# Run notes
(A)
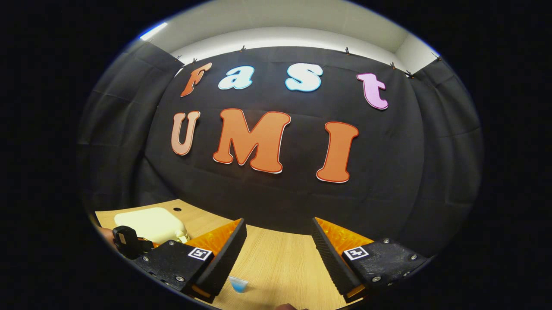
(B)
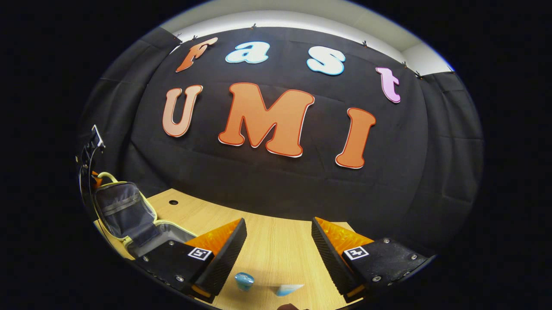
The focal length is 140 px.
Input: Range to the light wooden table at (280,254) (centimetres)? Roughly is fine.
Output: roughly 38 cm
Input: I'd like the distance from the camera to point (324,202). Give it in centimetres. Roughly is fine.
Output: roughly 59 cm
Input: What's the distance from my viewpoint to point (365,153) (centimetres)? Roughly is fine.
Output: roughly 51 cm
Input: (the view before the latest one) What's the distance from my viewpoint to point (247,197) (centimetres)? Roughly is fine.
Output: roughly 63 cm
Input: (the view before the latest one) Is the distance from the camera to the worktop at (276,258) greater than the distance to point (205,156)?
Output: nope
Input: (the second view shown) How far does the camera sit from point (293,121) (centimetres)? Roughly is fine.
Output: roughly 50 cm
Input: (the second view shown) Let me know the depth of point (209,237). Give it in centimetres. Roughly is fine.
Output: roughly 9 cm
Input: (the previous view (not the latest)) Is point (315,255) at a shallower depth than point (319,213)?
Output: yep
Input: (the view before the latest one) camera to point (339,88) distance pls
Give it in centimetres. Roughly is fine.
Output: roughly 52 cm
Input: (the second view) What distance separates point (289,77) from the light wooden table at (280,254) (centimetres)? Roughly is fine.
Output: roughly 77 cm
